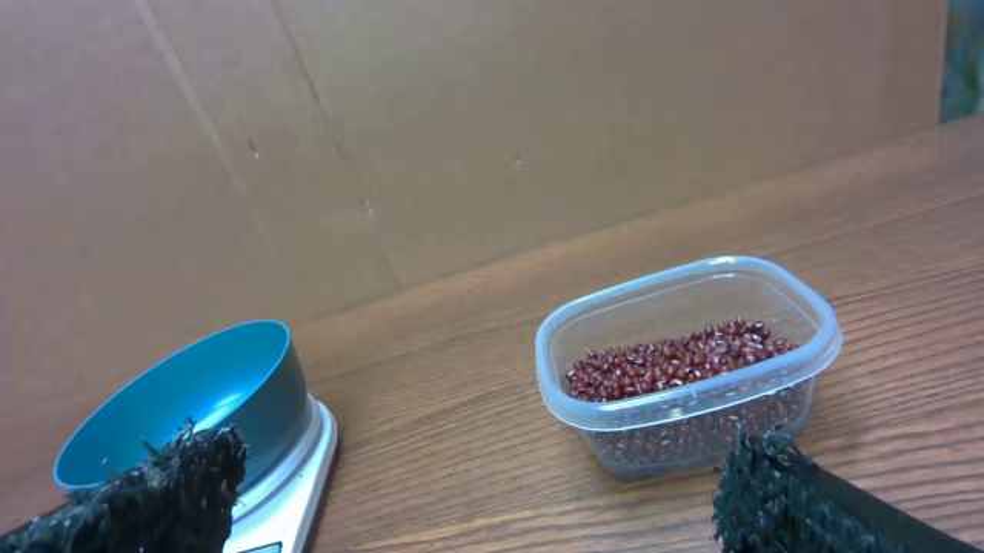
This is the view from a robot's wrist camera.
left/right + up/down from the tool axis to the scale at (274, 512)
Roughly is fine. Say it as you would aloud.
Left: six inches / down: nine inches.
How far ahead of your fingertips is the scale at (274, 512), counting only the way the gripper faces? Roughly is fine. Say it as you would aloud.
Seven inches.
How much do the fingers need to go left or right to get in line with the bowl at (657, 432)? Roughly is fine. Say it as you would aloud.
Right: three inches.
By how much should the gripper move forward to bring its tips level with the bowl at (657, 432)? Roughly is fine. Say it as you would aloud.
Five inches.
